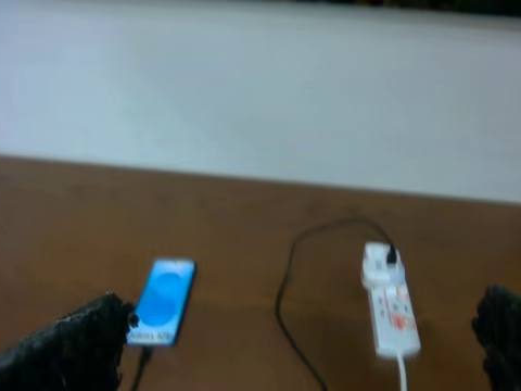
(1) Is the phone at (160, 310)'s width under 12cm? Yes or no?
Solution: yes
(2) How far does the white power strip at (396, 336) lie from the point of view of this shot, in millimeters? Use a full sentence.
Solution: The range from the camera to the white power strip at (396, 336) is 523mm.
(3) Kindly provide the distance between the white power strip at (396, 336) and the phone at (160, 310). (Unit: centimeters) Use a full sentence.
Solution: The estimated distance from the phone at (160, 310) to the white power strip at (396, 336) is 36.5cm.
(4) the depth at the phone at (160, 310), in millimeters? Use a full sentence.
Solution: The z-distance from the camera to the phone at (160, 310) is 551mm.
